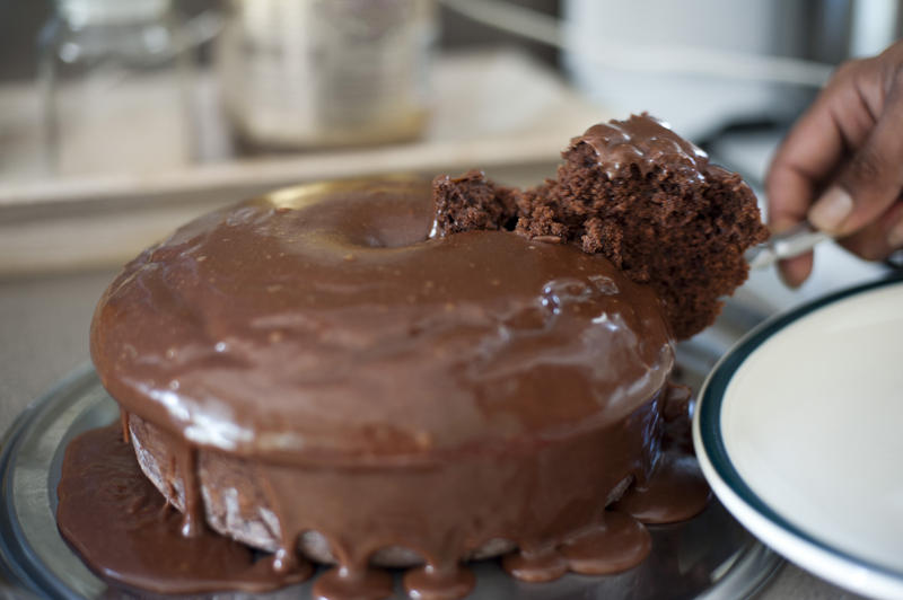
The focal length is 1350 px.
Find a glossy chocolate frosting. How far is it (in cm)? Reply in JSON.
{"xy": [371, 333], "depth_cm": 47.6}
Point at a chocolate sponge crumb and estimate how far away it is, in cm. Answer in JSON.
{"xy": [630, 214], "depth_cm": 54.2}
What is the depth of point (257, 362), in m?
0.47
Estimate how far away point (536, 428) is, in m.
0.47
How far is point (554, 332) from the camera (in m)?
0.49
